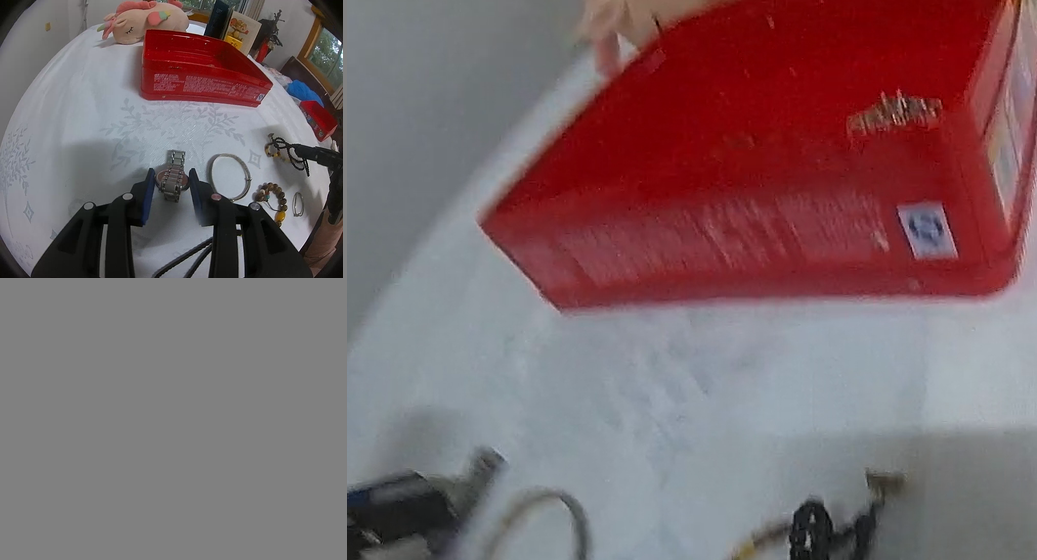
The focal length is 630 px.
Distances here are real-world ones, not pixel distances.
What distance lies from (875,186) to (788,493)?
0.315 ft

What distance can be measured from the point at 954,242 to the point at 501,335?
272 millimetres

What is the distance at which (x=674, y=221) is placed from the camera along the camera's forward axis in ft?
0.79

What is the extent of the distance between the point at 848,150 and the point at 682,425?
0.11 m

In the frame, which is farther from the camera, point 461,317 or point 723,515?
point 461,317

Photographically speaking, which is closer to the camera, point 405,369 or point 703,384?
point 703,384

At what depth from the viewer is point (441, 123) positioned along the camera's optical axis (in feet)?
4.43

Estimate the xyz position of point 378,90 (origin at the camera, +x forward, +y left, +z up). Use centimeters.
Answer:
(122.6, 67.8, 45.7)

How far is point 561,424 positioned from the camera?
0.876 feet

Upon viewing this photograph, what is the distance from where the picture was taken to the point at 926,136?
16.2cm

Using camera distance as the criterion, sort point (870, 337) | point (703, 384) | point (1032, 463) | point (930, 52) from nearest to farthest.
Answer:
point (1032, 463), point (870, 337), point (703, 384), point (930, 52)

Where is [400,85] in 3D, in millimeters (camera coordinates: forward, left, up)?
(1269, 644, 472)

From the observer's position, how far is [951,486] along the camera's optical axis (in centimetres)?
15.0

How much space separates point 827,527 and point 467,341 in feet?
0.99

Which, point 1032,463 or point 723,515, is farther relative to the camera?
point 723,515

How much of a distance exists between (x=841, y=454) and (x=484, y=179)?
615 millimetres

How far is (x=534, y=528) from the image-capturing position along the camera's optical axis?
0.23 metres

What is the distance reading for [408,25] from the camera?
1281 millimetres

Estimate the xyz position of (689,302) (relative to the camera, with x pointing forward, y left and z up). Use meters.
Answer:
(0.275, 0.001, -0.010)

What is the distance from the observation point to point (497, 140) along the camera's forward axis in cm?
146.6

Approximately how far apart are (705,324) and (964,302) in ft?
0.35

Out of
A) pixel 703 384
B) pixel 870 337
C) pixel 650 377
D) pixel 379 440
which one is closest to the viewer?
pixel 870 337

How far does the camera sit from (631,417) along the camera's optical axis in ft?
0.80
